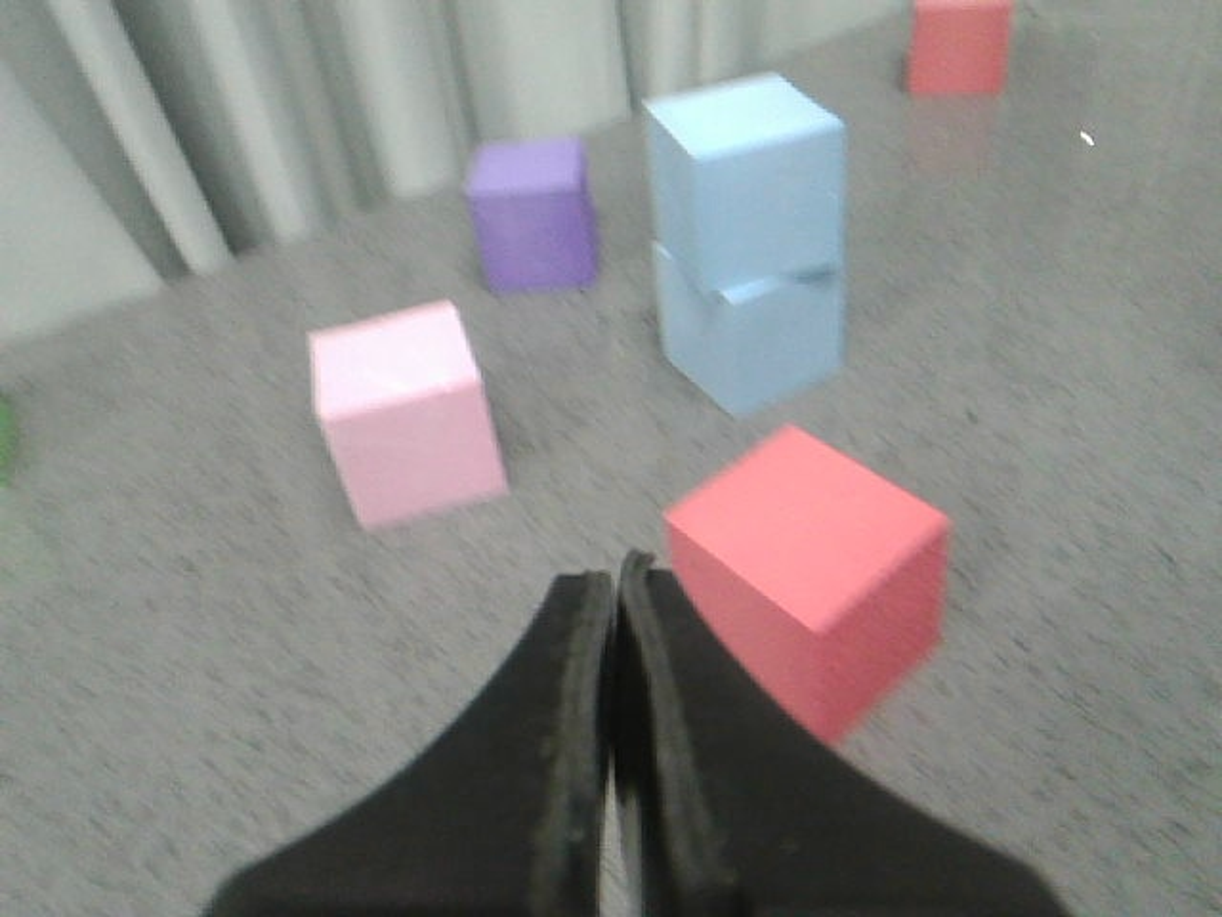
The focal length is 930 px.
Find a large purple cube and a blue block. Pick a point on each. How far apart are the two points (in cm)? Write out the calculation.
Large purple cube: at (527, 190), depth ≈ 48.5 cm
Blue block: at (745, 153), depth ≈ 35.0 cm
Offset in the image plane ≈ 9.5 cm
Depth offset = 48.5 - 35.0 = 13.5 cm
Total distance = √(offset in the image plane² + depth offset²) = √(9.5² + 13.5²) = 16.5 cm
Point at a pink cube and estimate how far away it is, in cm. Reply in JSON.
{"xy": [401, 405], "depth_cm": 35.7}
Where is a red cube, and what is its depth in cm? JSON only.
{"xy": [961, 37], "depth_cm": 63.9}
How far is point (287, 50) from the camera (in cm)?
59.3
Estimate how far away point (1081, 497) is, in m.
0.358
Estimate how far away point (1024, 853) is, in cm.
25.9
